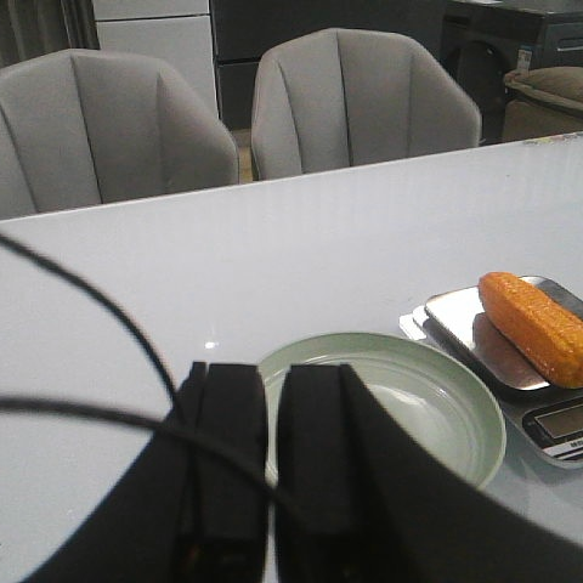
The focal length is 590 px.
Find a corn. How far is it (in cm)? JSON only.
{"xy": [565, 349], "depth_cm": 42.8}
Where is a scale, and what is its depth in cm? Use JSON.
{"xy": [576, 428], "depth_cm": 42.6}
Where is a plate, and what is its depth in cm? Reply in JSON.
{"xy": [432, 395], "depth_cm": 48.3}
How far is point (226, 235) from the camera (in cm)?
79.6
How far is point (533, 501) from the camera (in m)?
0.402
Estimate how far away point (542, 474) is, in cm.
42.2
